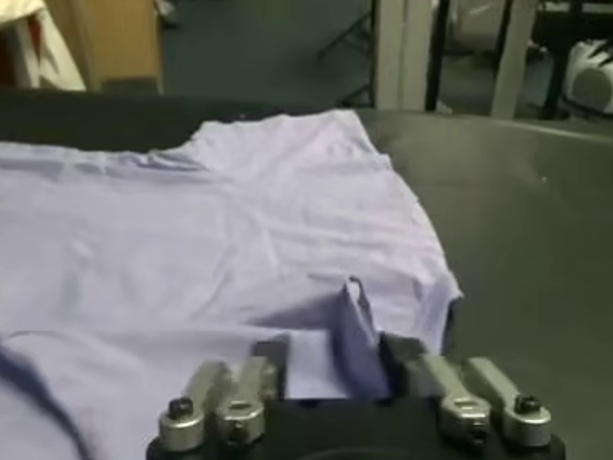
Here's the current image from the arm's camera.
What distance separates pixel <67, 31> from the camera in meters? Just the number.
2.092
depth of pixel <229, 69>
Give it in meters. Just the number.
3.072
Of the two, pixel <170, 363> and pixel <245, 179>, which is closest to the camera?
pixel <170, 363>
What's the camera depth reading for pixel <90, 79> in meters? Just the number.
2.190
